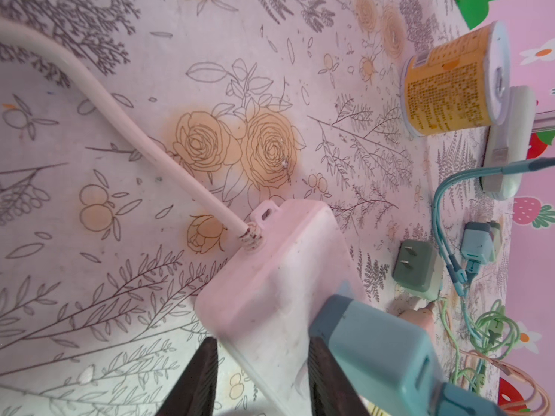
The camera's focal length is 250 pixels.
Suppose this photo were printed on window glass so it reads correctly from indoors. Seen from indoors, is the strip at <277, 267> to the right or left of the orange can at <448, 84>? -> left
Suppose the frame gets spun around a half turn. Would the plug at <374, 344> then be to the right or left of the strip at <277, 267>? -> left
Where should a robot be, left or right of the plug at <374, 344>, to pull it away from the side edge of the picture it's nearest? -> left
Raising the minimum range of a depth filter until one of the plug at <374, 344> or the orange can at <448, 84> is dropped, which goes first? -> the plug
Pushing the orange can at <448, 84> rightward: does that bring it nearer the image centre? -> no
